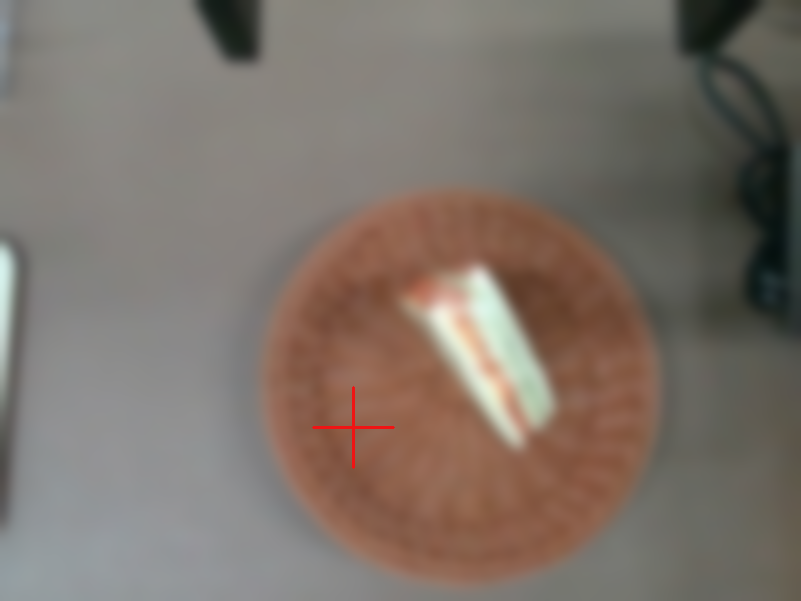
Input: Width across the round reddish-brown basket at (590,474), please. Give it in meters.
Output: It measures about 0.294 metres.
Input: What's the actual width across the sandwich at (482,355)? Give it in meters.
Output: Probably around 0.056 metres.
